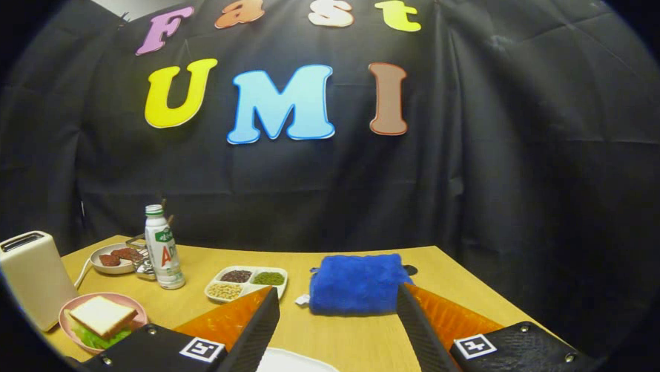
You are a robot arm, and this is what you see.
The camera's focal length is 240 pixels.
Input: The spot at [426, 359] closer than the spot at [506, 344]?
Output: No
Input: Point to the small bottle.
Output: [164, 258]
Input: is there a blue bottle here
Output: No
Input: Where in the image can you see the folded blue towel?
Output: [357, 282]
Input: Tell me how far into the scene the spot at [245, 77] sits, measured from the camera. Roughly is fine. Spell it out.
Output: Seventy-six centimetres
